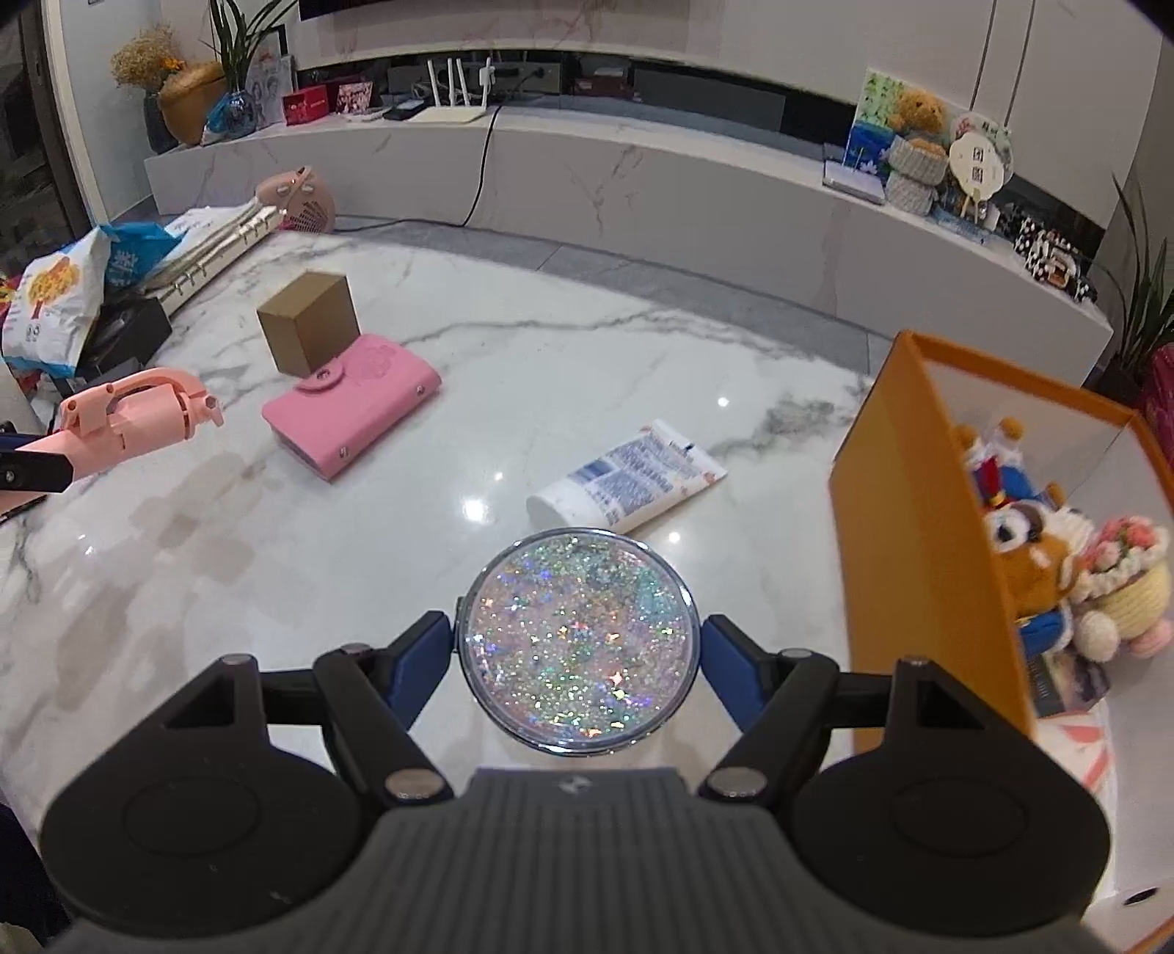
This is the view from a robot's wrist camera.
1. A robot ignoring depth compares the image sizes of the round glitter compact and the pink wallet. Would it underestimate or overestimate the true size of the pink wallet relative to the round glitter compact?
Underestimate
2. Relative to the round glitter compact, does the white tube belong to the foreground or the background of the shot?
The background
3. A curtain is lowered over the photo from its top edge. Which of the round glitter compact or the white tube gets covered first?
The white tube
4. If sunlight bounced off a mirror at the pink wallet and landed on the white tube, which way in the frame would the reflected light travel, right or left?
Right
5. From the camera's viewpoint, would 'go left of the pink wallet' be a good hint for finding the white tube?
No
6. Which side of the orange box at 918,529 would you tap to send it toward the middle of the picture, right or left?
Right
